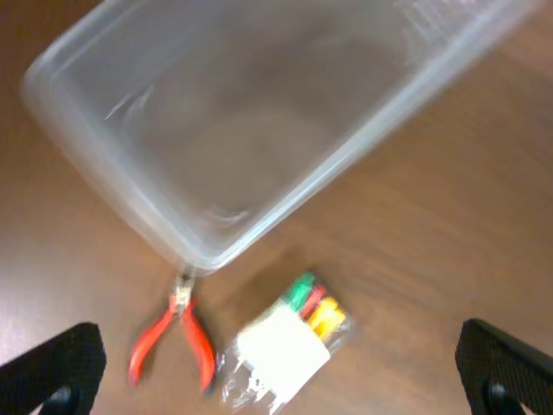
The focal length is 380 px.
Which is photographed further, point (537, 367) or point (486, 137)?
point (486, 137)

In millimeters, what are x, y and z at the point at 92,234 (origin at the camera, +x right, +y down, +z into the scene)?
(-165, 24, 338)

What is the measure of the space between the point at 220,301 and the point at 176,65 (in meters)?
0.221

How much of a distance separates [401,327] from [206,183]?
22.5 centimetres

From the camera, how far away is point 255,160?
0.347 metres

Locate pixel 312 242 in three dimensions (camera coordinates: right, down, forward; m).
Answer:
(0.034, 0.033, 0.346)

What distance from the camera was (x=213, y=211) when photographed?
343 mm

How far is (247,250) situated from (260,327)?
2.75 inches

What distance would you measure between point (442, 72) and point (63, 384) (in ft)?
1.265

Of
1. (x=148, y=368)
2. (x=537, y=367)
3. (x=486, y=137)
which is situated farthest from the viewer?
(x=486, y=137)

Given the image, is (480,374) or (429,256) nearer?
(480,374)

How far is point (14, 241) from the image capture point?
33.5 centimetres

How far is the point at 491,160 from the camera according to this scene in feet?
1.171

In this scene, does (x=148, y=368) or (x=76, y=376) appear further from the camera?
(x=148, y=368)

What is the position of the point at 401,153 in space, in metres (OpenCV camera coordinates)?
(0.119, -0.051, 0.353)

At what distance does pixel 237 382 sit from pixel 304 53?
310mm

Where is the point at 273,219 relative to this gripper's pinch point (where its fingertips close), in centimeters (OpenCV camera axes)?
(-0.3, -2.3, 25.0)

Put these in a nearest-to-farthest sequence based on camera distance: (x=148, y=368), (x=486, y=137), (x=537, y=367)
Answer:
(x=537, y=367), (x=148, y=368), (x=486, y=137)

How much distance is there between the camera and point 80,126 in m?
0.341

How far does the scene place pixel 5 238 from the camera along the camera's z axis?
335 millimetres

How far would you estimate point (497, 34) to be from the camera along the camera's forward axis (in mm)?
362

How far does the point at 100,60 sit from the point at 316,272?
0.278 metres

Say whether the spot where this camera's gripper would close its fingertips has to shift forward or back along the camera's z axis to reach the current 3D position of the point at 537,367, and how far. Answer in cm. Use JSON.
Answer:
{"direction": "back", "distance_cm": 2.8}

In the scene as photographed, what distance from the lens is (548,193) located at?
359mm

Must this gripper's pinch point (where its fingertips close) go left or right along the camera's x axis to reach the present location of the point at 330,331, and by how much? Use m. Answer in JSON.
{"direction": "right", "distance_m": 0.047}

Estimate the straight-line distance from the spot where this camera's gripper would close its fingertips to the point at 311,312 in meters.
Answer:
0.241

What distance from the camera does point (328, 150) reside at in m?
0.350
